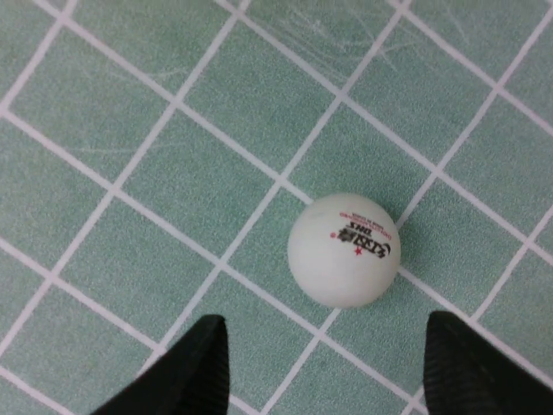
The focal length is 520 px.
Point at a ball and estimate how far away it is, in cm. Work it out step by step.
Location: (344, 252)
Opposite edges: (344, 193), (344, 308)
Size in the image = 308 - 193 = 115 px
Real size ~ 3.9 cm
Distance = focal length * real size / size in the image = 520 * 3.9 / 115 = 17.6 cm
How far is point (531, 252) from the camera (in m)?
0.214
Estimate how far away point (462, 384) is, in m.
0.093
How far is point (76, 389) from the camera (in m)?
0.199
